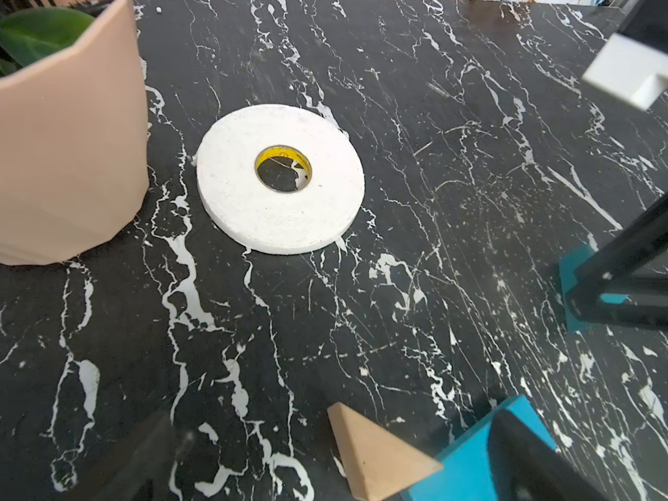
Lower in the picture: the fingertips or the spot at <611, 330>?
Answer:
The fingertips
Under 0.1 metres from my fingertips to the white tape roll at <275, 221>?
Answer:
No
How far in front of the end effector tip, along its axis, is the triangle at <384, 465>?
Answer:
3.7 centimetres
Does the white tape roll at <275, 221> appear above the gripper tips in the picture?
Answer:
Yes
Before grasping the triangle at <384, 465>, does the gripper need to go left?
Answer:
No
